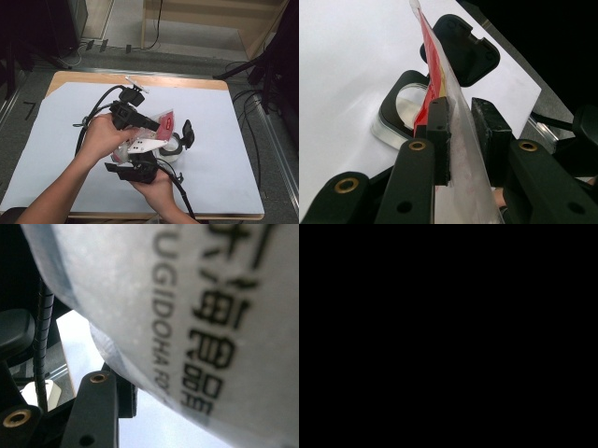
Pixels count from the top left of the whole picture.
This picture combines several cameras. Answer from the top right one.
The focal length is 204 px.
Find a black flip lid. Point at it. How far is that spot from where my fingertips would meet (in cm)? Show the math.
Where the fingertips would meet: pixel (457, 115), depth ≈ 11.2 cm
Black flip lid: pixel (461, 49), depth ≈ 20.1 cm
Ahead = object depth − fingertip depth = 20.1 − 11.2 = 8.9 cm
Right of the fingertips ≈ 1.2 cm
Down from the fingertips ≈ -6.4 cm
Distance = √(ahead² + right² + down²) = √(8.9² + 1.2² + (-6.4)²) = 11.0 cm
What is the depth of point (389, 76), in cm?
31.2
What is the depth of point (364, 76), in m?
0.294
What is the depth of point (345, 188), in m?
0.061
